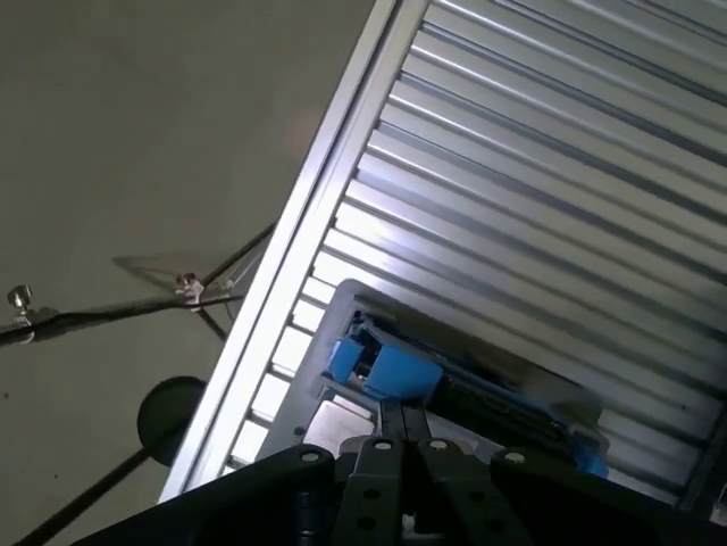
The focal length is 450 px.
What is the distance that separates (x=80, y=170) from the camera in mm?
1174

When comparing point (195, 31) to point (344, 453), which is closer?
point (344, 453)

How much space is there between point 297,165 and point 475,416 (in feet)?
3.412

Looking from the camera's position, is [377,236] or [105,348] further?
[105,348]

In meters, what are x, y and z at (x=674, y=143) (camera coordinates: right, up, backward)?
(0.228, 0.099, -0.327)

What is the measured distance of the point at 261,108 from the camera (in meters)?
1.145

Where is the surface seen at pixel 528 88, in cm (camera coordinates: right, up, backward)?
(12.2, 14.1, -33.0)

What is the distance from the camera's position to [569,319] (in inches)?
13.05

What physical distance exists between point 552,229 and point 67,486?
54.53 inches

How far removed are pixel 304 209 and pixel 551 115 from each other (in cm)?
19.5

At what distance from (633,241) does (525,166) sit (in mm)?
97

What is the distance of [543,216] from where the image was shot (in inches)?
13.00

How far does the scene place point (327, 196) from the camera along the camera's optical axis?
0.335m

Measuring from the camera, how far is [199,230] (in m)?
1.152

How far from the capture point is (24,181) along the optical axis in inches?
46.58

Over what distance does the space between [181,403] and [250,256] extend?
1.328ft

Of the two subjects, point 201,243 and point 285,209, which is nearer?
point 285,209

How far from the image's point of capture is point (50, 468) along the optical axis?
118.0 centimetres

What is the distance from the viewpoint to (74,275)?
117.1cm

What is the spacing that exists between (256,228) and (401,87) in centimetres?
86.6

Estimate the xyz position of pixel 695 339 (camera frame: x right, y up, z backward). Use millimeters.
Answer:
(246, -45, -329)

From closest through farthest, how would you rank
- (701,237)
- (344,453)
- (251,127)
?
(344,453), (701,237), (251,127)

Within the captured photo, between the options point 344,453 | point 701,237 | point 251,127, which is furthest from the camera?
point 251,127
